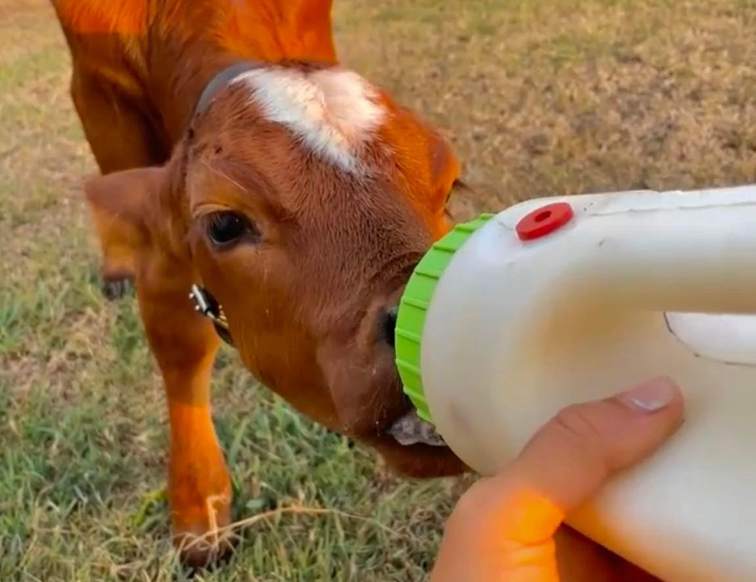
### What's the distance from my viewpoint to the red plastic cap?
21.8 in

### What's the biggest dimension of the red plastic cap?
0.8 in

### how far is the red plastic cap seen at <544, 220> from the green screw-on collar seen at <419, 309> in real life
2.7 in

